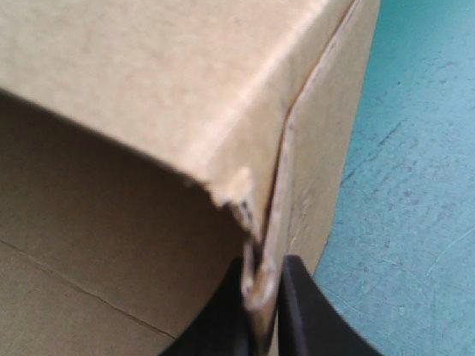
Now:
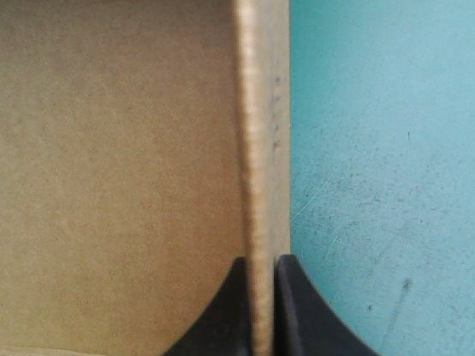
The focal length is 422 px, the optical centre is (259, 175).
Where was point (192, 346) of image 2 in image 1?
on the gripper
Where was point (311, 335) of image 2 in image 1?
on the gripper
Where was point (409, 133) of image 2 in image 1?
out of view
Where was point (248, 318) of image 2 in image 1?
on the gripper
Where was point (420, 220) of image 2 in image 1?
out of view
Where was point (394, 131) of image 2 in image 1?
out of view
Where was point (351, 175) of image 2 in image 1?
out of view
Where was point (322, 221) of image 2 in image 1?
out of view
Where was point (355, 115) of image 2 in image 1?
out of view
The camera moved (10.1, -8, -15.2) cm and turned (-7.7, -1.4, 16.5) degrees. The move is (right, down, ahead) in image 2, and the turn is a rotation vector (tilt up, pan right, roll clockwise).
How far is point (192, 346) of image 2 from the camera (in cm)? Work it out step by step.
Match in image 1: it moves with the camera, so can't triangulate
Depth ≈ 7.6 cm
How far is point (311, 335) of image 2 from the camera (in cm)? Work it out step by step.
Match in image 1: it moves with the camera, so can't triangulate
Depth ≈ 7.9 cm
